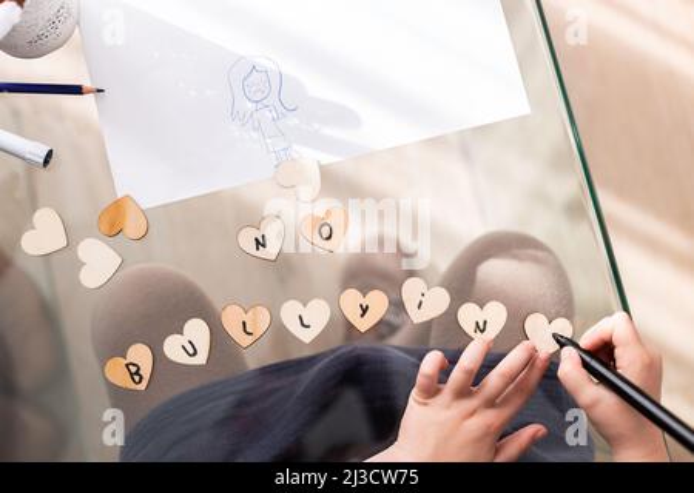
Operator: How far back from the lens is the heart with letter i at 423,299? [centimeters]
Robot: 75.4 cm
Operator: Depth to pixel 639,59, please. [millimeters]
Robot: 878 mm
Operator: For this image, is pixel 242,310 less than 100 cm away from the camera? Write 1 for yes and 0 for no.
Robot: 1
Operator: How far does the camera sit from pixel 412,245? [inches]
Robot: 30.4 in
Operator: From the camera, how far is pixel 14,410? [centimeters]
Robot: 74.6 cm
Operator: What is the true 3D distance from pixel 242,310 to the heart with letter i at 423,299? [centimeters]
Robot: 12.8 cm
